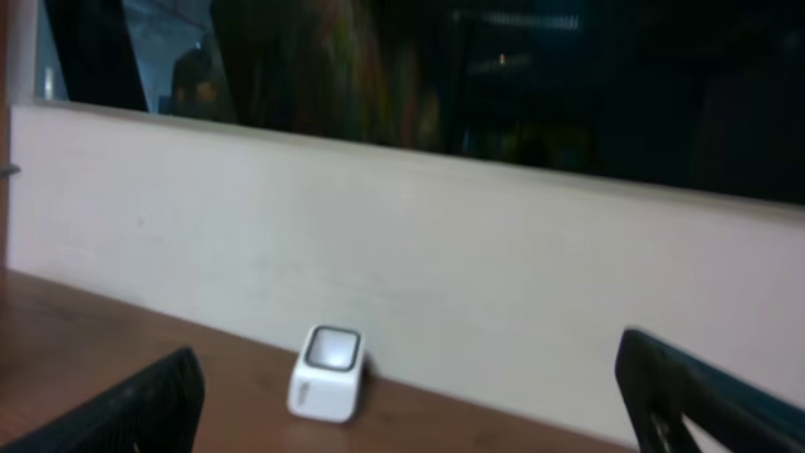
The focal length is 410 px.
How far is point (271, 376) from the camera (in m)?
0.618
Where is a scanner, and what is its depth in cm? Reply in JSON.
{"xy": [326, 375], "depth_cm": 53.0}
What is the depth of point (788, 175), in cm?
54.3
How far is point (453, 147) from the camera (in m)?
0.653
